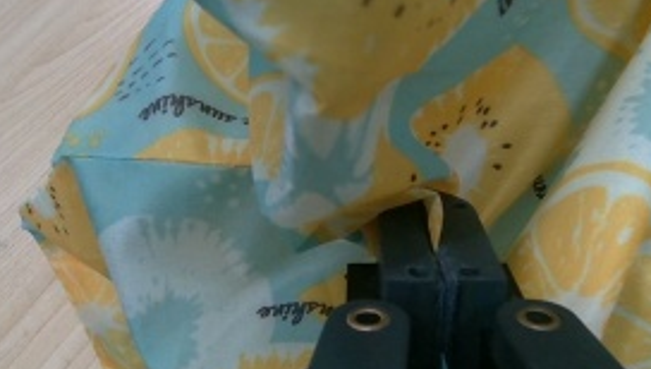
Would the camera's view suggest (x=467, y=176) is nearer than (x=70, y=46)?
Yes

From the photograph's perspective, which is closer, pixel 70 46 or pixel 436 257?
pixel 436 257

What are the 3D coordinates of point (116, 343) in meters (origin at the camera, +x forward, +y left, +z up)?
(0.154, 0.060, -0.046)

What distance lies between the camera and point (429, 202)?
108 mm

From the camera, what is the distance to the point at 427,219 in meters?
0.103

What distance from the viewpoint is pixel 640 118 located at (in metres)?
0.115

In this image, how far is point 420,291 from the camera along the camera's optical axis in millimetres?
78

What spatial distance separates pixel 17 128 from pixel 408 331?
22.7 centimetres

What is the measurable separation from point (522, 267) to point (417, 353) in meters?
0.035

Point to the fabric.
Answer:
[386, 159]

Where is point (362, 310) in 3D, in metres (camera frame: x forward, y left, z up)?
(0.074, -0.005, -0.018)

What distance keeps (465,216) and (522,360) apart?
40 mm

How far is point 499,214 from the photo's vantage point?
12.9 cm

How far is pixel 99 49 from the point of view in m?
0.247

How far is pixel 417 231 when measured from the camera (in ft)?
0.307

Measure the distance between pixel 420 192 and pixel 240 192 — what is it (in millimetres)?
49

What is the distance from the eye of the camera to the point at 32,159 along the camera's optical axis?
22.5cm

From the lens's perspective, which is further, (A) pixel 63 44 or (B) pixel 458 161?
(A) pixel 63 44
